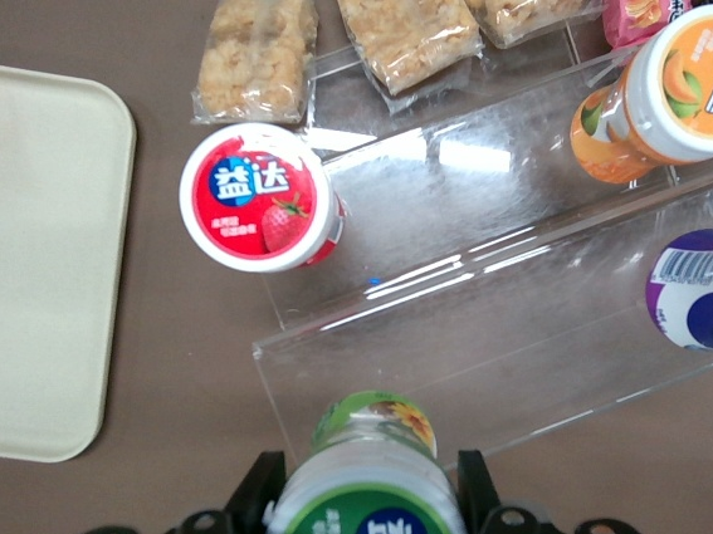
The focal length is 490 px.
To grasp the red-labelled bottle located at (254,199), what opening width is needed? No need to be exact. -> 55 millimetres
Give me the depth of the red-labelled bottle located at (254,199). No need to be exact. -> 177 millimetres
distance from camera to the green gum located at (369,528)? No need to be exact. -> 115 millimetres
